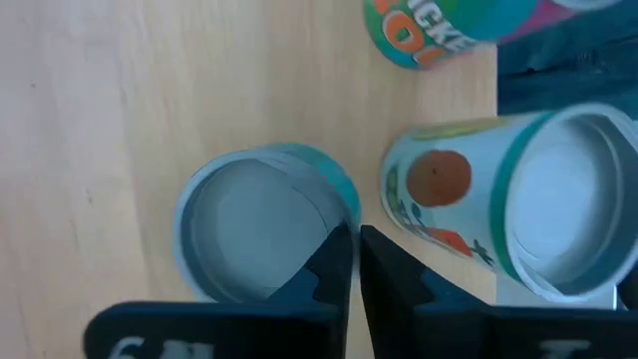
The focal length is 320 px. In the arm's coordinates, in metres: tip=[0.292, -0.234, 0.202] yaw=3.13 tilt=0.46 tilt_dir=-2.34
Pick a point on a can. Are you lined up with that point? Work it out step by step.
Can: pixel (261, 221)
Going straight down, the gripper lands at: (305, 218)
Gap right in the picture ≈ -0.027 m
Gap up in the picture ≈ 0.004 m
Picture right, in the arm's axes = (cos(yaw), sin(yaw)) = (cos(3.13), sin(3.13)) = (-1.000, 0.012)
Picture up, in the arm's axes = (-sin(yaw), cos(yaw)) = (-0.012, -1.000)
Move = gap right · picture right + gap up · picture up = -0.027 · (-1.000, 0.012) + 0.004 · (-0.012, -1.000) = (0.027, -0.004) m
Target = tip + move = (0.292, -0.234) + (0.027, -0.004) = (0.319, -0.238) m
Length of the move = √(0.027² + (-0.004)²) = 0.027 m
Lined up (within 0.02 m)? 0.027 ≥ 0.02, so no
